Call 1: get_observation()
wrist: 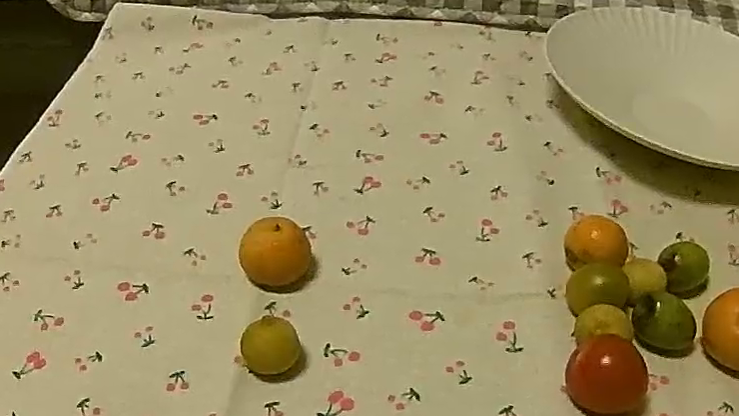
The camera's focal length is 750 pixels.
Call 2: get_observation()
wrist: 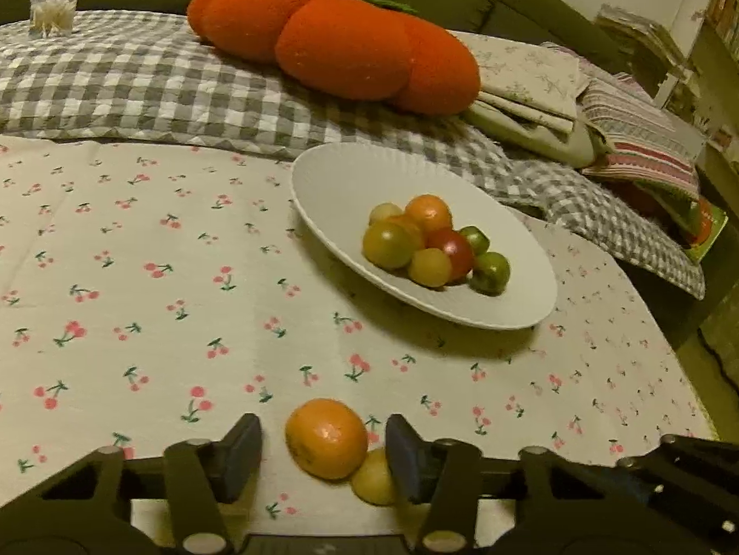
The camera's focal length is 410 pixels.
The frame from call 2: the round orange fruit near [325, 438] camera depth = 15.0 cm.
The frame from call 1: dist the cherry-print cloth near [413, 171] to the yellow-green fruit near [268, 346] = 16.7 cm.
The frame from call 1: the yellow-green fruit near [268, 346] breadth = 2.8 cm.
